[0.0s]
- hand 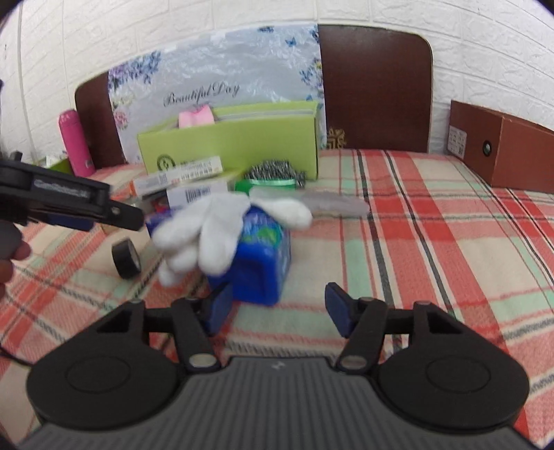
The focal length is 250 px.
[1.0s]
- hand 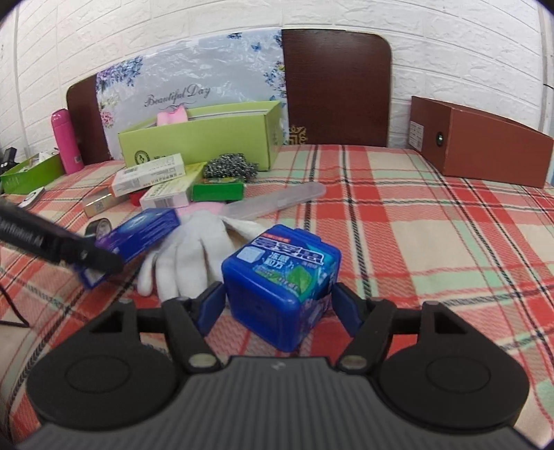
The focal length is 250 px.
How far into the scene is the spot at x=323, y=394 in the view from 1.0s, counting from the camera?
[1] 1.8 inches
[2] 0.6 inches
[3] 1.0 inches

1

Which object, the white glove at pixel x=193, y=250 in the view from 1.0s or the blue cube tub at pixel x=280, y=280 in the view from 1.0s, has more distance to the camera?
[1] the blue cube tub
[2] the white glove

2

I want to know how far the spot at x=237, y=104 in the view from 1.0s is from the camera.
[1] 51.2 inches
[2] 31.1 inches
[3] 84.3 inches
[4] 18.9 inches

4

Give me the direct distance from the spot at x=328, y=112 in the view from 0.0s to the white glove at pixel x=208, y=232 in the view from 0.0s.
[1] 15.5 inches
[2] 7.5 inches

1

